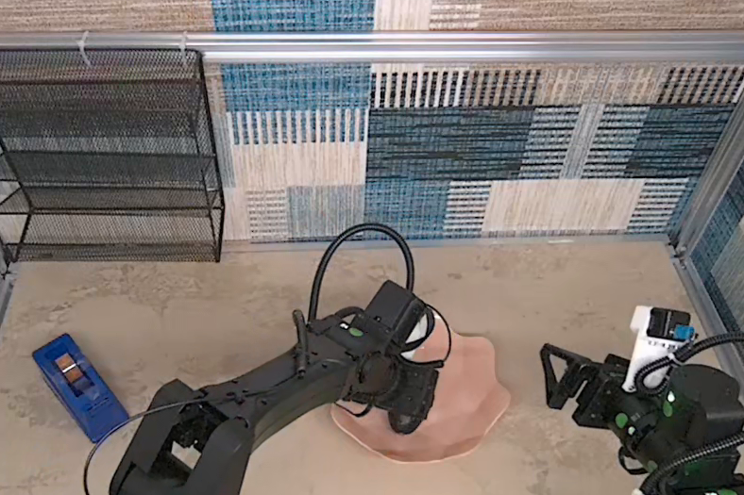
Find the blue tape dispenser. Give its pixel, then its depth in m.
(62, 364), 0.993 m
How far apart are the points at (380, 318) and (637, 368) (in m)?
0.272
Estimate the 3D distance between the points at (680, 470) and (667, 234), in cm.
75.3
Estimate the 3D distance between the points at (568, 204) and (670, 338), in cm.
54.9
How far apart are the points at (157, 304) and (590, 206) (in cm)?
75.1
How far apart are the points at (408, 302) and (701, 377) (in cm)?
30.2
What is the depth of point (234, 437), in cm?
56.9
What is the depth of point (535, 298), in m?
1.165
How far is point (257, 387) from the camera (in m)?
0.634
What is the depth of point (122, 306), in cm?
116.0
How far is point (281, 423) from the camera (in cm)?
66.2
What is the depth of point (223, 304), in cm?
115.1
